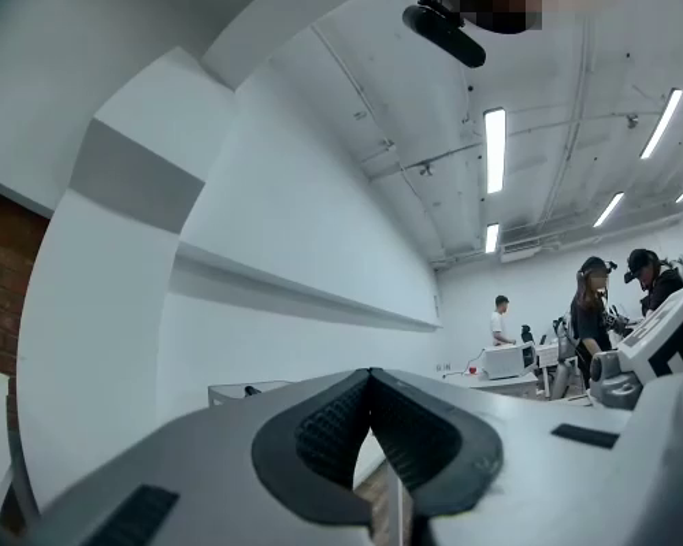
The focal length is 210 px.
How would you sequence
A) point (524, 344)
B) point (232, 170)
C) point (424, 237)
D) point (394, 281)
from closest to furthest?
point (232, 170) → point (524, 344) → point (394, 281) → point (424, 237)

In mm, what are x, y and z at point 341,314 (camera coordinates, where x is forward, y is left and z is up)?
(1557, 2, -313)

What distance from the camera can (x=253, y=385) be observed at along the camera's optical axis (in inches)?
29.81

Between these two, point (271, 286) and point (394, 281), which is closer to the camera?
point (271, 286)

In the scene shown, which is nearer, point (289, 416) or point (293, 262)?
point (289, 416)

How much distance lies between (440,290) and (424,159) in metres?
3.366

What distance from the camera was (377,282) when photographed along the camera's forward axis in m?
1.845

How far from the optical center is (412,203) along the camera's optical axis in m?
2.645

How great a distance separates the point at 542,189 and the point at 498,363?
285.9cm

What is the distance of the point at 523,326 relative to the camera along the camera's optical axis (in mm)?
3115

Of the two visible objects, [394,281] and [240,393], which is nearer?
[240,393]

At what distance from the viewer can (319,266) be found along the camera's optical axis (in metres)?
1.223

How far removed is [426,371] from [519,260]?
3.268 m

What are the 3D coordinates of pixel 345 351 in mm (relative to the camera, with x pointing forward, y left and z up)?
(1495, -25, -586)

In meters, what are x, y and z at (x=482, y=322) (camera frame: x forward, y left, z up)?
(3.813, -3.025, -1.088)

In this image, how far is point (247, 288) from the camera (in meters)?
0.965

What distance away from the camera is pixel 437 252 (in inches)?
153.94

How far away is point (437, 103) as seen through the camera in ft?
4.579

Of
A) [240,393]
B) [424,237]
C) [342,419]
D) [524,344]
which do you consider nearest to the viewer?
[342,419]

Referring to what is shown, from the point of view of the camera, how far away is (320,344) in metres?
1.302

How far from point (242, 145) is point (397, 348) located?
2378 millimetres

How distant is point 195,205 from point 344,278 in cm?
97.1

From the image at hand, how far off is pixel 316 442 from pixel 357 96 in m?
2.042
